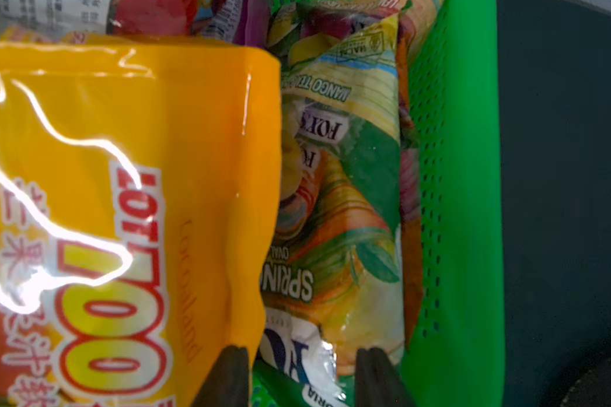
* **fingertip distance (the yellow-orange bag located at (x=110, y=146)):** 2.6in
